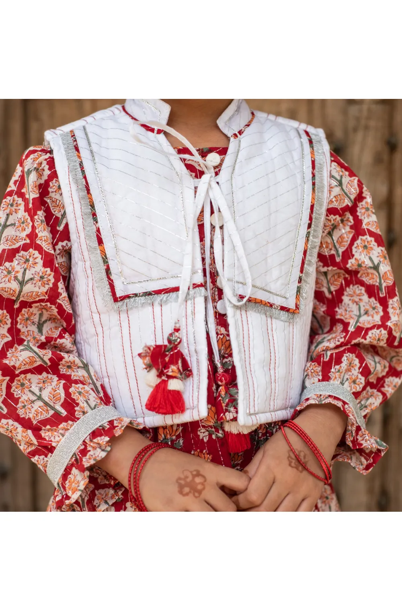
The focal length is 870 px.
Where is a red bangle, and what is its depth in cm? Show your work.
Location: (137, 472)
Opposite edges: (132, 503), (151, 442)
Apparent size = √((151 − 132)² + (503 − 442)²) = 64 px
True size ≈ 5.2 cm
Distance = focal length × true size ÷ apparent size = 870 × 5.2 ÷ 64 = 70.7 cm
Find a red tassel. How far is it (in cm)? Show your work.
Location: (167, 375)
Opposite edges: (166, 413), (177, 323)
Apparent size = √((177 − 166)² + (413 − 323)²) = 91 px
True size ≈ 7.5 cm
Distance = focal length × true size ÷ apparent size = 870 × 7.5 ÷ 91 = 71.7 cm
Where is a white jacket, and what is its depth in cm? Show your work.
Location: (163, 254)
Opposite edges: (142, 99), (250, 425)
Apparent size = √((250 − 142)² + (425 − 99)²) = 343 px
True size ≈ 29.8 cm
Distance = focal length × true size ÷ apparent size = 870 × 29.8 ÷ 343 = 75.6 cm
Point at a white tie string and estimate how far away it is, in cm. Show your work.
Location: (217, 206)
Opposite edges: (172, 128), (217, 359)
Apparent size = √((217 − 172)² + (359 − 128)²) = 235 px
True size ≈ 20.3 cm
Distance = focal length × true size ÷ apparent size = 870 × 20.3 ÷ 235 = 75.2 cm
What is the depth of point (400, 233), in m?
1.13
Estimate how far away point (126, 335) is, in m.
0.74
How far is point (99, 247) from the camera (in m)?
0.74
